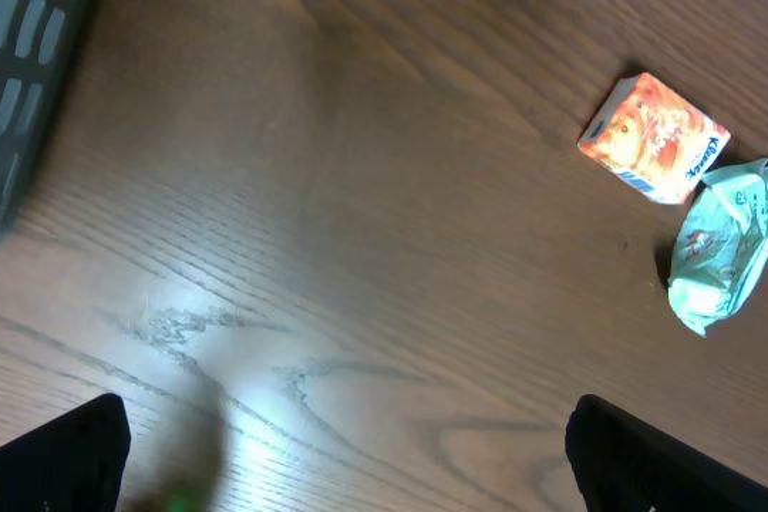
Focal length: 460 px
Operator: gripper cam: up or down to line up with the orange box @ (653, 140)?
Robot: up
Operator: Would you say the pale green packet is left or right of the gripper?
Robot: right
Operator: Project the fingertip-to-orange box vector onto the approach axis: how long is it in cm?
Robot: ~21.2 centimetres
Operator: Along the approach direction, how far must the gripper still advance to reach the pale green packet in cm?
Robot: ~21.4 centimetres
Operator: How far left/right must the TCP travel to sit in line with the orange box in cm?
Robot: right 18.8 centimetres
